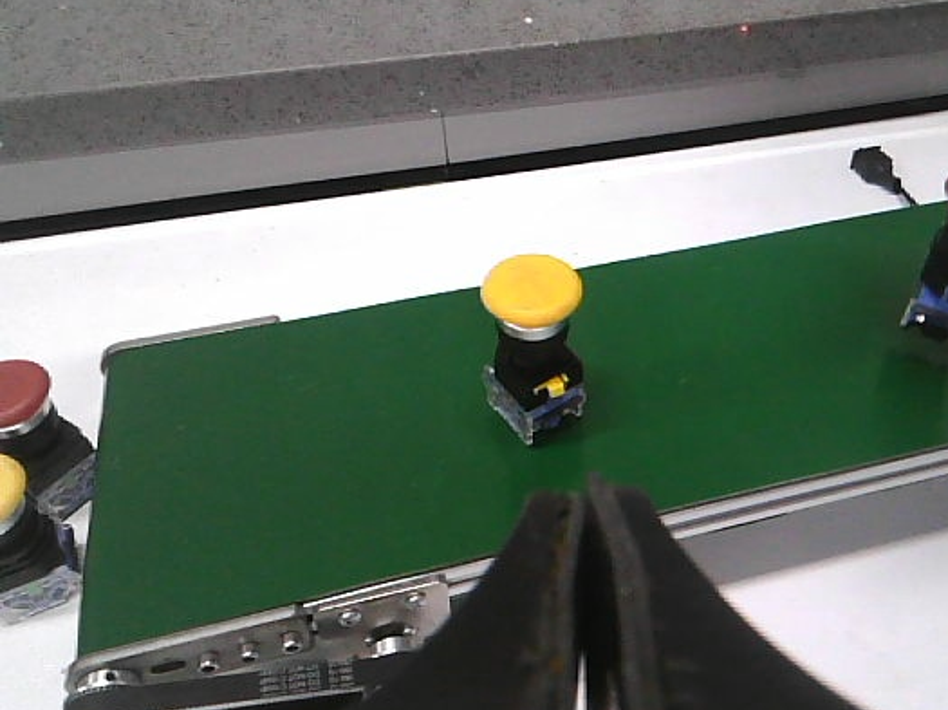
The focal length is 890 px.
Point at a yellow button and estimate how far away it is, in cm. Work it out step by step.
Position in the image: (531, 289)
Edges: (481, 291), (582, 291)
Apparent size = 582 − 481 = 101 px
Real size ≈ 3.7 cm
Distance = focal length × real size / apparent size = 890 × 3.7 / 101 = 32.6 cm
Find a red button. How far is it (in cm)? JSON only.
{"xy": [26, 383], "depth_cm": 38.9}
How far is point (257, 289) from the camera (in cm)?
53.6
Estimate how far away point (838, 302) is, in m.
0.440
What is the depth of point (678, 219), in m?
0.593
